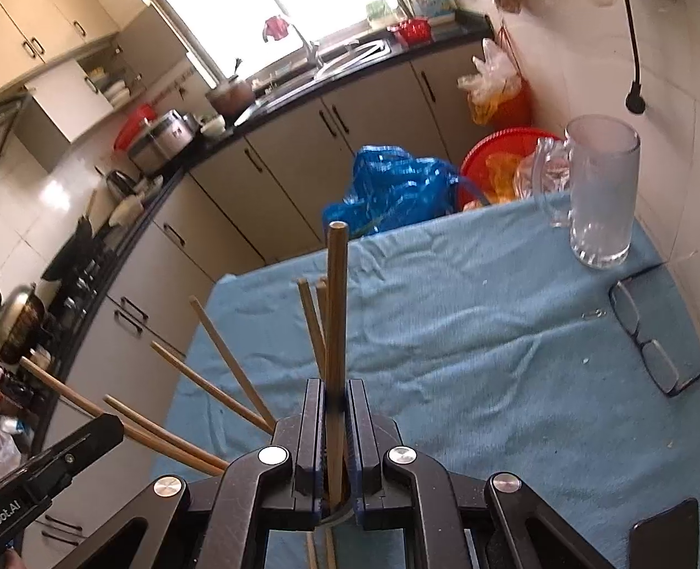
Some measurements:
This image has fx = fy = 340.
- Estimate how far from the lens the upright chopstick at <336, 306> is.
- 101 millimetres, roughly.
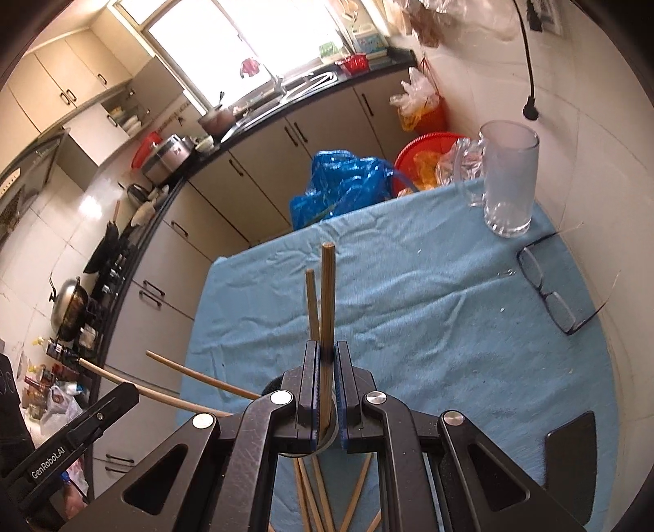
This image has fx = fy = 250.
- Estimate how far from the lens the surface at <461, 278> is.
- 294 millimetres, roughly.
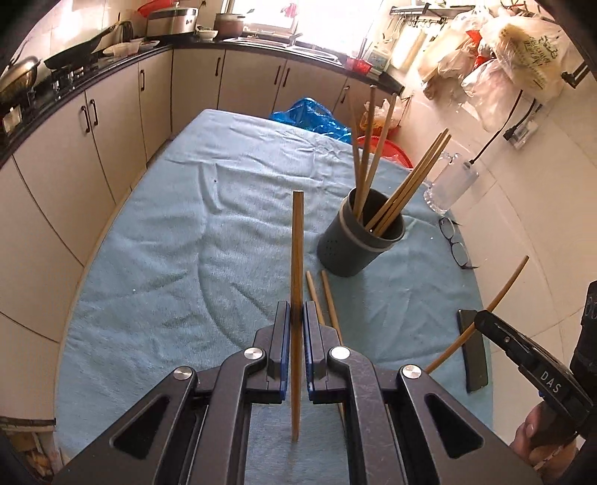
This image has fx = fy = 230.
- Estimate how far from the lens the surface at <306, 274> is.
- 294 millimetres, roughly.
